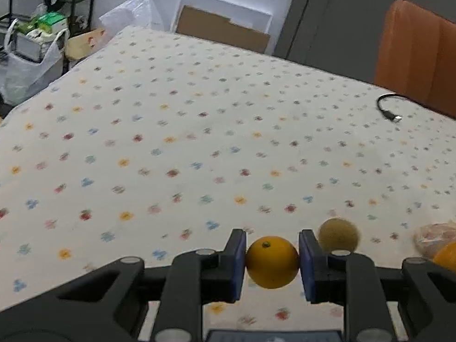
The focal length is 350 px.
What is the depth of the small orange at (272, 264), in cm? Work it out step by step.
Physical size ≈ 2.1 cm
Endpoints: (272, 236), (272, 289)
Apparent size = 289 − 236 = 53 px
Distance from the camera = focal length × physical size / apparent size = 350 × 2.1 / 53 = 13.9 cm
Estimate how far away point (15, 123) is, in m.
0.220
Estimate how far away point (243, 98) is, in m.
0.369
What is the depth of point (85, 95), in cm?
28.2
